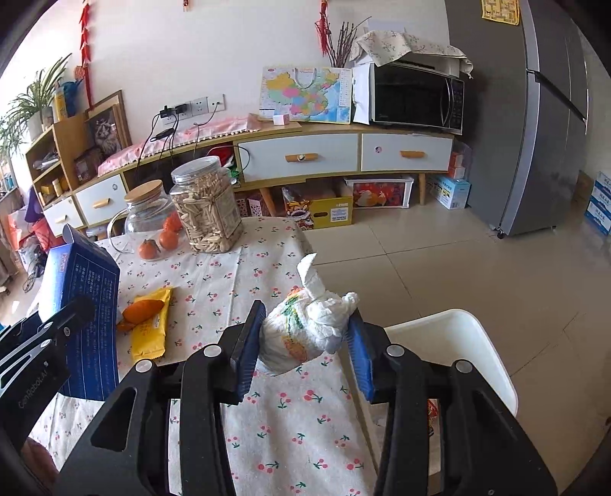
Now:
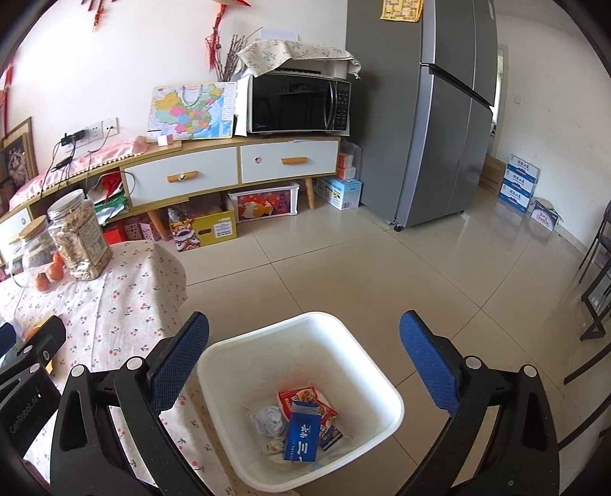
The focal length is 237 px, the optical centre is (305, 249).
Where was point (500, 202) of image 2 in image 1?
[585, 221]
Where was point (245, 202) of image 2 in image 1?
[360, 190]
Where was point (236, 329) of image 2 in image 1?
hidden
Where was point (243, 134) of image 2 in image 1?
[365, 121]
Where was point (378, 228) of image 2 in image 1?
[483, 233]
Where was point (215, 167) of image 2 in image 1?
[335, 151]
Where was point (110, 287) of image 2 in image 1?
[248, 264]
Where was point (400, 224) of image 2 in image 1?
[504, 232]
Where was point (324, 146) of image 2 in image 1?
[440, 143]
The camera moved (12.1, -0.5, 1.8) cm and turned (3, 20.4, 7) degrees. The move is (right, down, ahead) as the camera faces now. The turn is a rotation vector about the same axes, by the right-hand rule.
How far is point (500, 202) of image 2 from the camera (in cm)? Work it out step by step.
Same point in image 1: (585, 221)
Lens distortion: too large to triangulate
Depth by eye ~ 182.6 cm
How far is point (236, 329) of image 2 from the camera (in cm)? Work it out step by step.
Same point in image 1: hidden, so can't triangulate
Depth by eye ~ 62.7 cm
